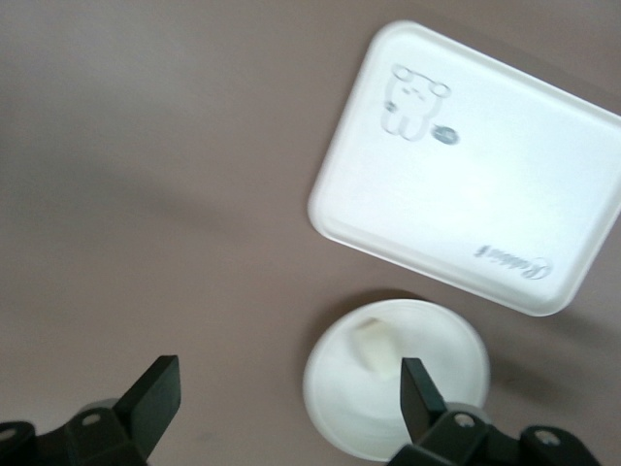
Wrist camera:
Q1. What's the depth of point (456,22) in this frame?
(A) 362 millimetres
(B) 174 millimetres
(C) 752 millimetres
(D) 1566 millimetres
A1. A

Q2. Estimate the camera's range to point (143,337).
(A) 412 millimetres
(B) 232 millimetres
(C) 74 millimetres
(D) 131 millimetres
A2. A

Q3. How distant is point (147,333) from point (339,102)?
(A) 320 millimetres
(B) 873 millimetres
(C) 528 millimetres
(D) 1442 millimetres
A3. A

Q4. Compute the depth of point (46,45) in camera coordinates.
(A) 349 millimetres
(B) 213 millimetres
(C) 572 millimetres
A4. A

